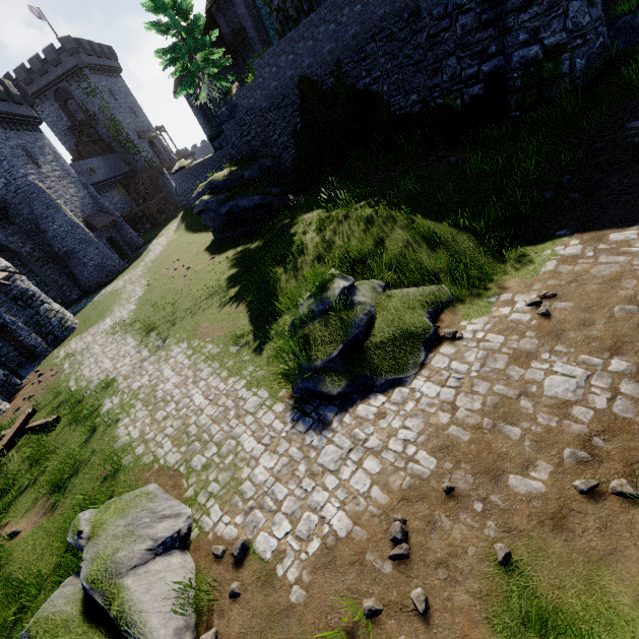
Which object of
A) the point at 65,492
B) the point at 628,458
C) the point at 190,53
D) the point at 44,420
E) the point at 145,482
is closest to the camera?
the point at 628,458

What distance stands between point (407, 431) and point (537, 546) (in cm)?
223

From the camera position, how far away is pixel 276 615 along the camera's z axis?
171 inches

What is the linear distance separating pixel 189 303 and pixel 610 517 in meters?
15.6

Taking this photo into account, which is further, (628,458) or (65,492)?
(65,492)

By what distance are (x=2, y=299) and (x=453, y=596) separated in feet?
79.7

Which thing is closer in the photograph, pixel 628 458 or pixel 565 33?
pixel 628 458

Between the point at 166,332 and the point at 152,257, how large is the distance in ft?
62.0

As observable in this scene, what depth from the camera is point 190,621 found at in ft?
15.3

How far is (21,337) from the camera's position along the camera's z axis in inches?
716

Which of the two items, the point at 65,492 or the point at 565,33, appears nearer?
the point at 65,492

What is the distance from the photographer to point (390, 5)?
12301 millimetres

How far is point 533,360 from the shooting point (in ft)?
18.2

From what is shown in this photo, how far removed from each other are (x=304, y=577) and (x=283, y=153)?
21.2 metres

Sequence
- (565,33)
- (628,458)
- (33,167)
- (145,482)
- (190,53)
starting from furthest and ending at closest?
(33,167), (190,53), (565,33), (145,482), (628,458)

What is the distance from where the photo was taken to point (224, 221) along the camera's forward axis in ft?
75.0

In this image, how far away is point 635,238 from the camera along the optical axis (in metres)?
6.30

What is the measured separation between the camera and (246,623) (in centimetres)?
442

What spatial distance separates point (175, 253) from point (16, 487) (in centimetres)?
2040

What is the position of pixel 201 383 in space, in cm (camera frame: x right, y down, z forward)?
(-349, 190, 964)

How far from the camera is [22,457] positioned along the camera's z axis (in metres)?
10.0

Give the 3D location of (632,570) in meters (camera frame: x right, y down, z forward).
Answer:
(3.24, 2.60, 3.36)

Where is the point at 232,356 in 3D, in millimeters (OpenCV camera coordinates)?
(-2723, 1144, 10147)
